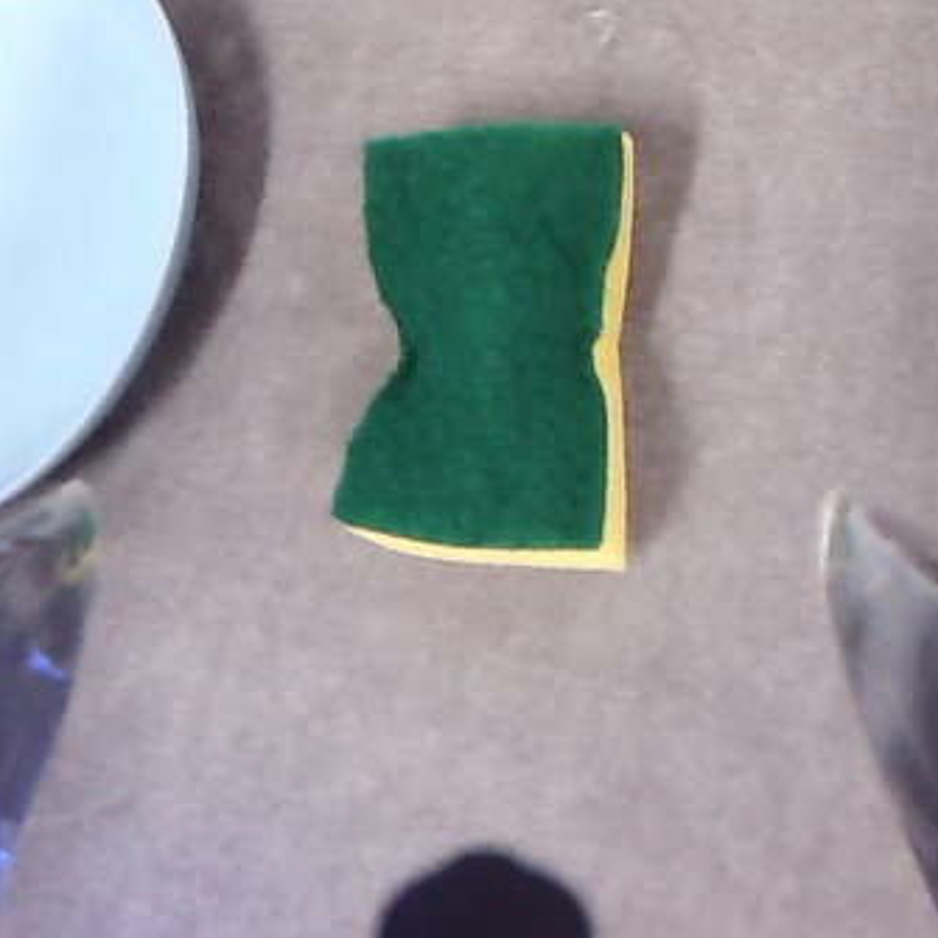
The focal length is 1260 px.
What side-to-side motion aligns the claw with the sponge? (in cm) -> right: 0.6 cm
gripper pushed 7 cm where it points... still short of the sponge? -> yes
